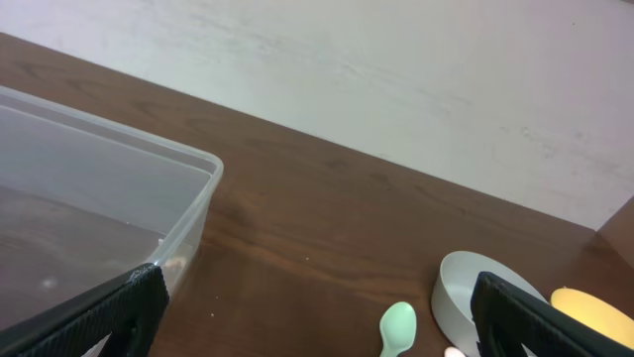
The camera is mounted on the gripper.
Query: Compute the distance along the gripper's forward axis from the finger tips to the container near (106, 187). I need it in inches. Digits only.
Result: 7.4
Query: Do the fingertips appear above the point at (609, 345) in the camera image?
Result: yes
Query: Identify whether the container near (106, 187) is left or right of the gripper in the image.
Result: left
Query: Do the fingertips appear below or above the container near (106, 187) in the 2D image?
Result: below
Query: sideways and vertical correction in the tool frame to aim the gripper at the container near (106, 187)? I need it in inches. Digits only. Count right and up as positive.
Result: -7.5, -2.3
